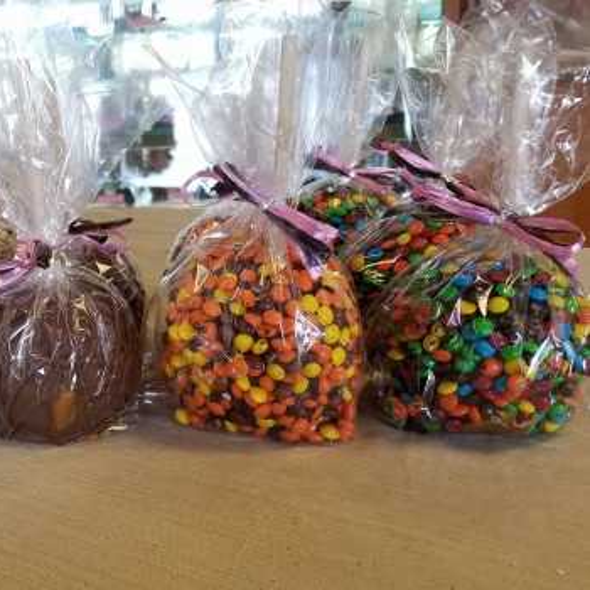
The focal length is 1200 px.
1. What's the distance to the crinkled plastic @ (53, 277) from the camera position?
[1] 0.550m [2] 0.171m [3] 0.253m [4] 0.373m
1
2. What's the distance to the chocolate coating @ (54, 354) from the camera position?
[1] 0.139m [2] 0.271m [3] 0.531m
3
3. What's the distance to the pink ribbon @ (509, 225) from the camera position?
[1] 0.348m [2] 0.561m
2
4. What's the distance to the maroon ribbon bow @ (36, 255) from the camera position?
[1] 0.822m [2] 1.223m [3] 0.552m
3
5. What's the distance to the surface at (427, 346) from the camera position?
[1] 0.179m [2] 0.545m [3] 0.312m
2
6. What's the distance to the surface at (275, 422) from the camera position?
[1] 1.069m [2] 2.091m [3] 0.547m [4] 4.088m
3
